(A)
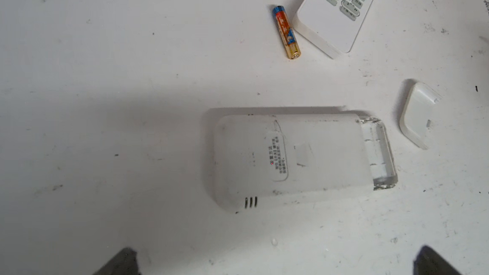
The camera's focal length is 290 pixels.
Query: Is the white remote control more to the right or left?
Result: Right.
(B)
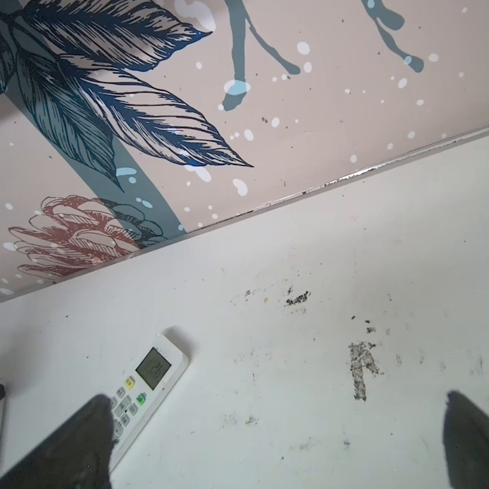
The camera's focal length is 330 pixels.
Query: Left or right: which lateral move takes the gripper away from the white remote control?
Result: Right.
